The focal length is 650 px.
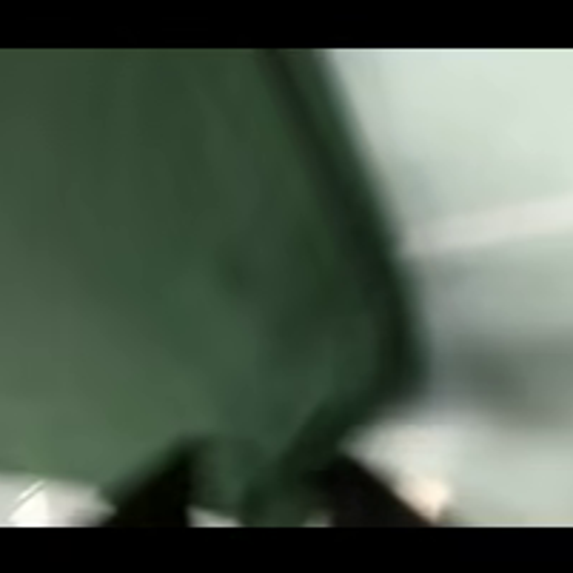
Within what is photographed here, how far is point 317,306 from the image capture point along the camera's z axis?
0.541 feet

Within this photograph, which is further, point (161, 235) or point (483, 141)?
point (161, 235)

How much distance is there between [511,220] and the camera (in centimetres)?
12.8

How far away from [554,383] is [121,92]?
0.12 metres

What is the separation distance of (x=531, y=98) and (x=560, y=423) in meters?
0.08

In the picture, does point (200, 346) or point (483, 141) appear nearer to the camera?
point (483, 141)

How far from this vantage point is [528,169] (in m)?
0.12

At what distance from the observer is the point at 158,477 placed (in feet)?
0.51

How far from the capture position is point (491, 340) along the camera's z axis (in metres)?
0.15

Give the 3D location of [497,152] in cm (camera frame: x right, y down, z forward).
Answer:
(3.8, -2.4, 12.1)

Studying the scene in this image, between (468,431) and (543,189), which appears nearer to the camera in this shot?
(543,189)

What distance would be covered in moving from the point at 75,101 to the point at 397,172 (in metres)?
0.08

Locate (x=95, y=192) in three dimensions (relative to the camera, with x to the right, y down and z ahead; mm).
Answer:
(-52, -26, 177)

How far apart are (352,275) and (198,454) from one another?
0.07 meters

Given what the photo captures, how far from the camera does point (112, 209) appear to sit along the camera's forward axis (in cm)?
17.8

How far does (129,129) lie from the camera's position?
0.16 m

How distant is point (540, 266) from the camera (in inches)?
5.16

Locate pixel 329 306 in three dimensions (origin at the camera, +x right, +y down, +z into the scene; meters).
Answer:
(0.011, 0.005, 0.163)

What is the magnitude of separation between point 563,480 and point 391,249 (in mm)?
73

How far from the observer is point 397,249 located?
0.15 m

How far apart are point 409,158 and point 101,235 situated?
0.10 m
